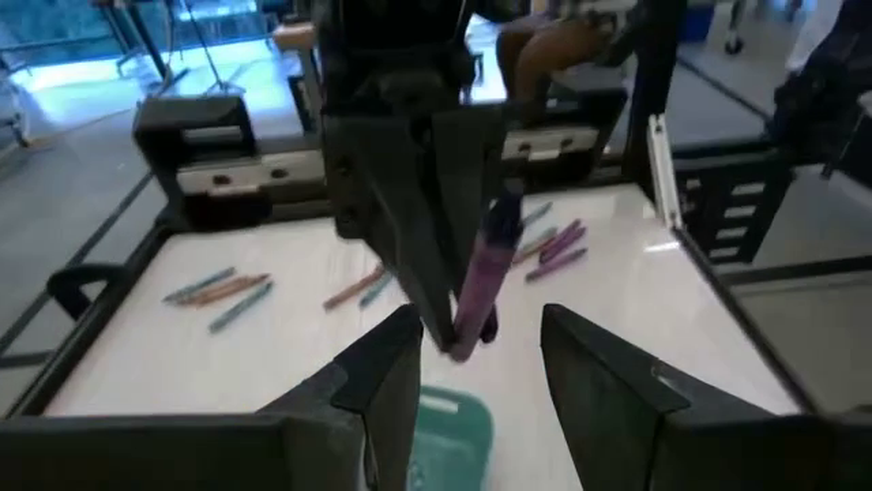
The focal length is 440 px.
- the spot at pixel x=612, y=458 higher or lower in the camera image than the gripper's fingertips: lower
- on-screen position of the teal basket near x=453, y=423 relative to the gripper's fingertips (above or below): below
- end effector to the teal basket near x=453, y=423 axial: 20.5 centimetres
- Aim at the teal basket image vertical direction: down
